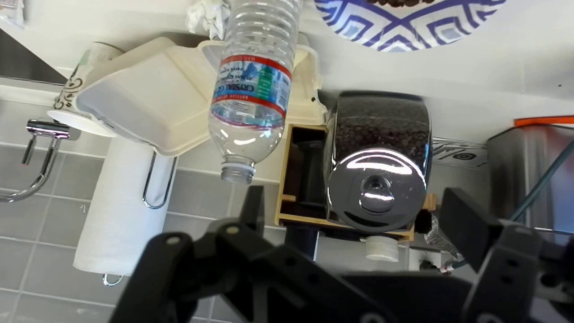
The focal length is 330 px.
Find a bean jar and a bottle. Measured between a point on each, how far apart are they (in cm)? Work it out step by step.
Bean jar: pixel (381, 120), depth ≈ 44.0 cm
Bottle: pixel (255, 89), depth ≈ 25.4 cm
Offset in the image plane ≈ 15.0 cm
Depth offset = 44.0 - 25.4 = 18.6 cm
Distance = sqrt(offset in the image plane^2 + depth offset^2) = sqrt(15.0^2 + 18.6^2) = 23.9 cm
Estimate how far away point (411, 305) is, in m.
0.084
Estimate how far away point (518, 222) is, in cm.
49.8
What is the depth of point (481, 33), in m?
0.338
